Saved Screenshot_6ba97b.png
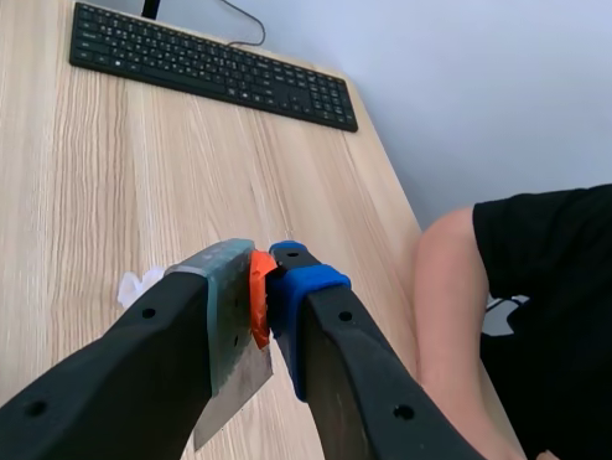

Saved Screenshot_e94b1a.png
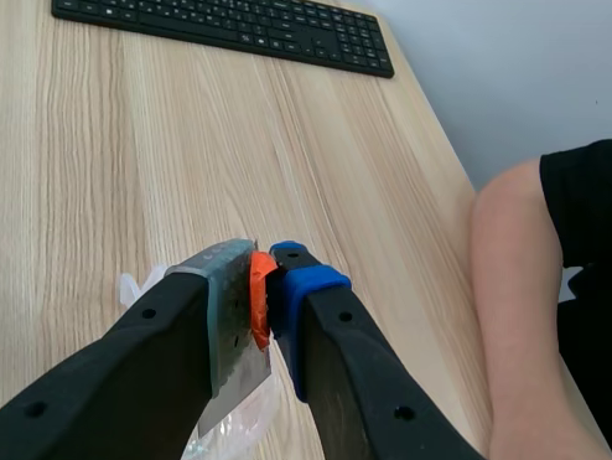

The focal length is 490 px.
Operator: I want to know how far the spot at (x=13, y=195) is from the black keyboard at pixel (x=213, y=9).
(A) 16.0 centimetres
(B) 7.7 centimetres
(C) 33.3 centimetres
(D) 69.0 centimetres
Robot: C
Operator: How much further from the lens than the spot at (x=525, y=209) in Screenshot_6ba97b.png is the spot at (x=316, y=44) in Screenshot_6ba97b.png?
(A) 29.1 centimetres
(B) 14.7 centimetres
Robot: A
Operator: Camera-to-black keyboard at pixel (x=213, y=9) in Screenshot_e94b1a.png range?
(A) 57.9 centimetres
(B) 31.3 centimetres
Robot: A
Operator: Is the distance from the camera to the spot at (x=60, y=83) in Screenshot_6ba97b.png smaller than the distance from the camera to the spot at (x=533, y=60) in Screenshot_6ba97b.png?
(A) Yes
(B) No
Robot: A
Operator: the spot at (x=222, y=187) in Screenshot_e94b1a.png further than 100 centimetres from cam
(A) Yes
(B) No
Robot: B
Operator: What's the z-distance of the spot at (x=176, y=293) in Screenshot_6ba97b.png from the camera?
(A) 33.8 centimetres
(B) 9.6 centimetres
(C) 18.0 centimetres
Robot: B
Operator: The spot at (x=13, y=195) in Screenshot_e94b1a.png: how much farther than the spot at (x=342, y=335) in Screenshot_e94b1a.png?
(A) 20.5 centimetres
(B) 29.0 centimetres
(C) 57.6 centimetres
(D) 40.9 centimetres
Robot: B
